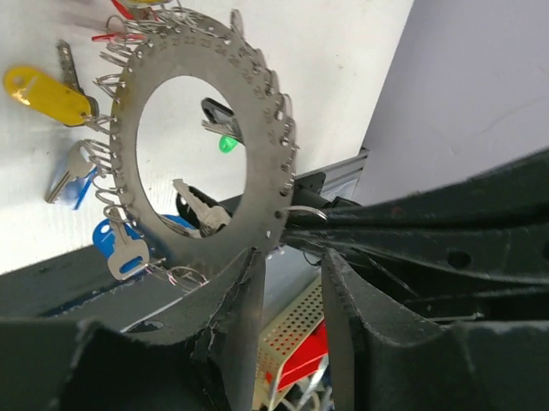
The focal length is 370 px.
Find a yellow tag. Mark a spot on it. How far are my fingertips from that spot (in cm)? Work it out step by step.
Where the fingertips would meet: pixel (292, 254), depth ≈ 14.9 cm
Yellow tag: pixel (34, 89), depth ≈ 22.6 cm
Ahead = object depth - fingertip depth = 22.6 - 14.9 = 7.7 cm
Right of the fingertips ≈ -15.9 cm
Down from the fingertips ≈ -9.1 cm
Total distance = √(ahead² + right² + down²) = √(7.7² + (-15.9)² + (-9.1)²) = 19.9 cm
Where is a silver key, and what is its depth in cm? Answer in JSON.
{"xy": [80, 166], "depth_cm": 27.6}
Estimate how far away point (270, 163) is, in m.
0.17
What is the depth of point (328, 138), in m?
0.68
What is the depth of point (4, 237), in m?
0.26
